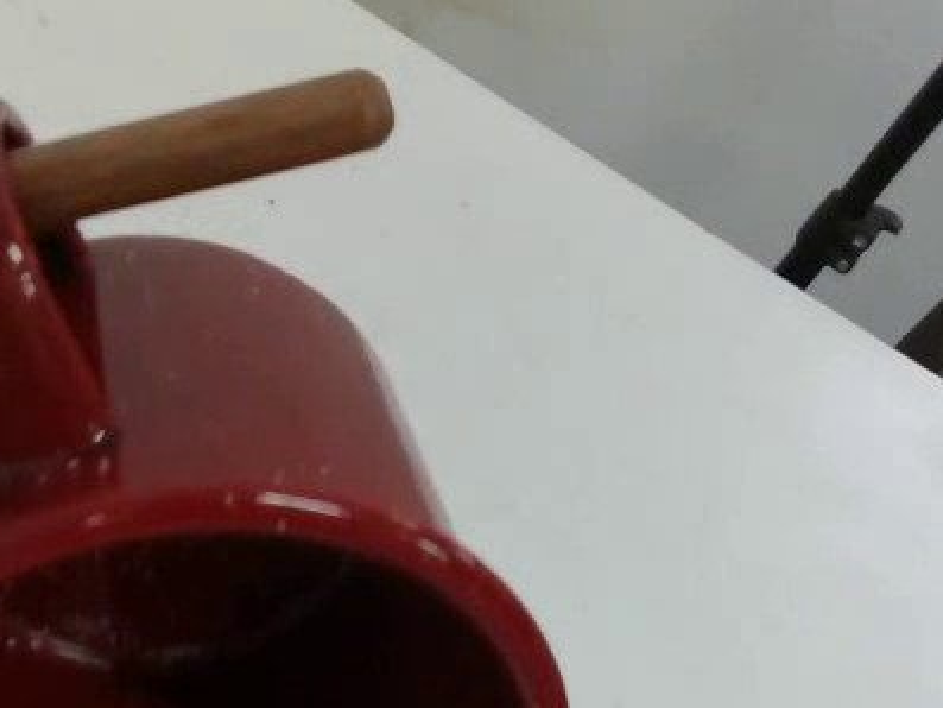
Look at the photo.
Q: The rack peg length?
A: ~1.8 inches.
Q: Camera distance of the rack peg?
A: ~6.7 inches.
